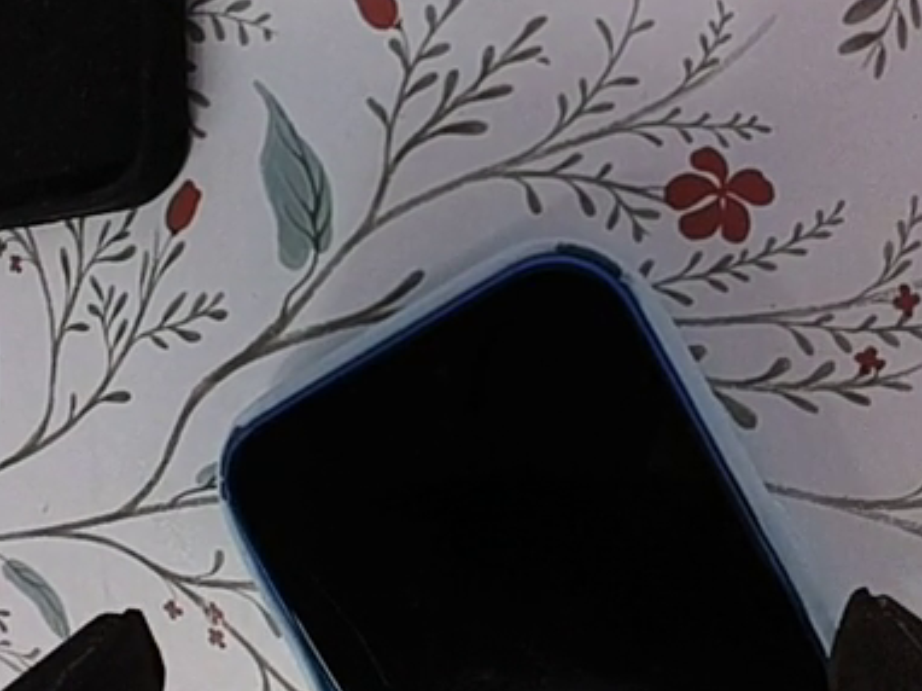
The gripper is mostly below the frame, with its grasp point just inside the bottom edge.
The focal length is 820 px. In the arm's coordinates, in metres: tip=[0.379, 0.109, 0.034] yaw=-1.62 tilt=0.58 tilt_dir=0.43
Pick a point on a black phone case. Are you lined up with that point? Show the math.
Black phone case: pixel (51, 56)
Spot straight below the gripper: (521, 626)
Error right in the picture ≈ -0.097 m
Error up in the picture ≈ 0.096 m
Picture right, in the arm's axes = (cos(yaw), sin(yaw)) = (cos(-1.62), sin(-1.62)) = (-0.049, -0.999)
Picture up, in the arm's axes = (-sin(yaw), cos(yaw)) = (0.999, -0.049)
Move = error right * picture right + error up * picture up = -0.097 * (-0.049, -0.999) + 0.096 * (0.999, -0.049) = (0.101, 0.092) m
Goal = tip + move = (0.379, 0.109) + (0.101, 0.092) = (0.480, 0.201) m
Distance to move = sqrt(0.101^2 + 0.092^2) = 0.137 m
Lined up (within 0.02 m)? 0.137 >= 0.02, so no
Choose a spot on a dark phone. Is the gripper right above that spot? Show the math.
Dark phone: pixel (495, 520)
Spot straight below the gripper: (521, 626)
Error right in the picture ≈ -0.003 m
Error up in the picture ≈ 0.016 m
Picture right, in the arm's axes = (cos(yaw), sin(yaw)) = (cos(-1.62), sin(-1.62)) = (-0.049, -0.999)
Picture up, in the arm's axes = (-sin(yaw), cos(yaw)) = (0.999, -0.049)
Move = error right * picture right + error up * picture up = -0.003 * (-0.049, -0.999) + 0.016 * (0.999, -0.049) = (0.016, 0.002) m
Goal = tip + move = (0.379, 0.109) + (0.016, 0.002) = (0.395, 0.111) m
Distance to move = sqrt(0.016^2 + 0.002^2) = 0.016 m
Lined up (within 0.02 m)? 0.016 < 0.02, so yes
